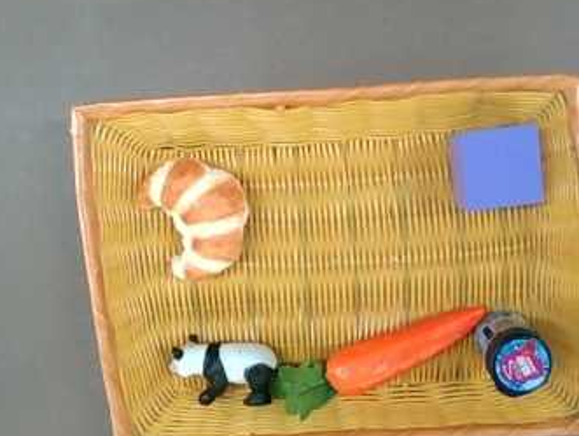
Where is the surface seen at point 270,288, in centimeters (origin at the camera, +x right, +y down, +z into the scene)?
(-1.5, 6.1, 59.1)

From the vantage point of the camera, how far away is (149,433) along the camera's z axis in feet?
1.855

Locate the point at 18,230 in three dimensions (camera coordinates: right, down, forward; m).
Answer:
(-0.235, 0.011, 0.618)

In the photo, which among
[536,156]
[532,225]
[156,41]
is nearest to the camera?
[536,156]

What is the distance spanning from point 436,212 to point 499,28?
16.4 cm

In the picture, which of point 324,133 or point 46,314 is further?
point 46,314

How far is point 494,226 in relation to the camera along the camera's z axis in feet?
1.859

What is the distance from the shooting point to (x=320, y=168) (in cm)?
58.1

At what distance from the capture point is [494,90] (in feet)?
1.665

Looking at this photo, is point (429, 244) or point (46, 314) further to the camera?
point (46, 314)

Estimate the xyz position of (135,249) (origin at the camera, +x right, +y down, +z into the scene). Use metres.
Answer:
(-0.128, 0.027, 0.585)

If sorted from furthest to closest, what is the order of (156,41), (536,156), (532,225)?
(156,41), (532,225), (536,156)

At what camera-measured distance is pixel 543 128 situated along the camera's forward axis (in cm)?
53.2

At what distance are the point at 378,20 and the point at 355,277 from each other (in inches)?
8.64

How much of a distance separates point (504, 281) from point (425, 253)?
0.237 feet

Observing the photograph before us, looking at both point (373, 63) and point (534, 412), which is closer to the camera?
point (534, 412)

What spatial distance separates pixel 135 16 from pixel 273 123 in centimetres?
15.6

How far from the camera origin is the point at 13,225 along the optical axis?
618mm

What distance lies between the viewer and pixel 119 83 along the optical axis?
60.0 centimetres

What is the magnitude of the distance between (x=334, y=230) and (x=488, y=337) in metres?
0.157

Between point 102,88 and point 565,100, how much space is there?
0.384 m

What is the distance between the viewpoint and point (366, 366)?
0.553 metres

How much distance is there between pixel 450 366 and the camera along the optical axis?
1.885 feet
